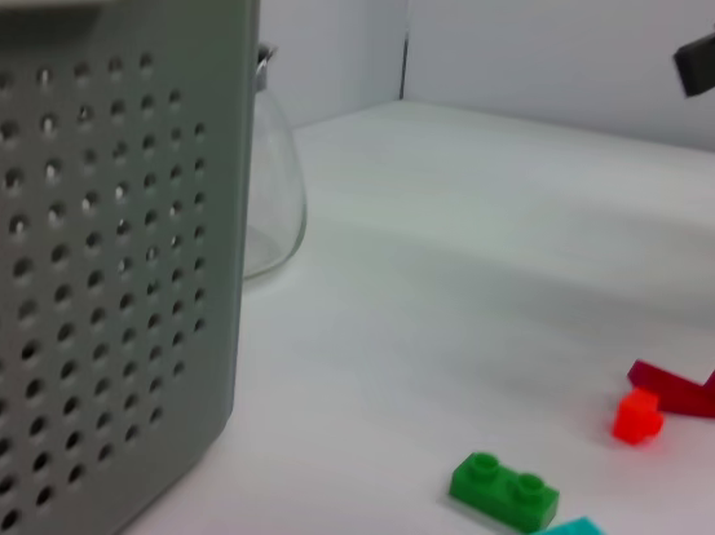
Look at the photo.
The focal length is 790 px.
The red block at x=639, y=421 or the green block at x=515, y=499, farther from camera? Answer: red block
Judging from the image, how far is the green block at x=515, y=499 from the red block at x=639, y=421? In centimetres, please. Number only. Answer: 7.3
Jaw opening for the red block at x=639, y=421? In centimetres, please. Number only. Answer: 1.7
